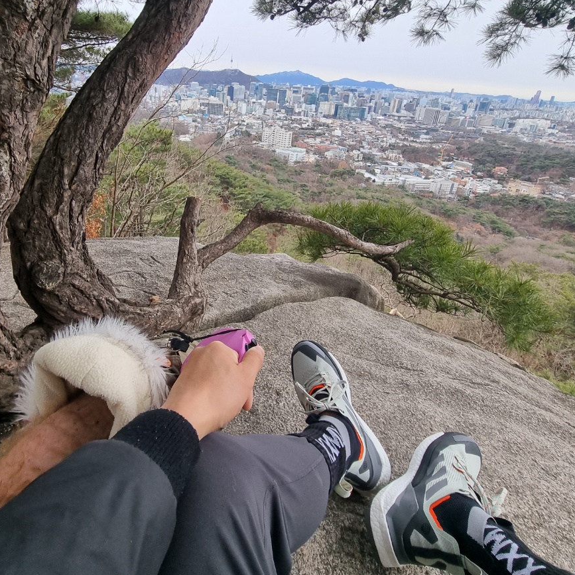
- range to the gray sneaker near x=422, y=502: 25.9 inches
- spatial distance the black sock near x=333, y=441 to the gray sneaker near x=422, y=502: 5.7 inches
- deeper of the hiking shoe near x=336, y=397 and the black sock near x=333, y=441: the hiking shoe
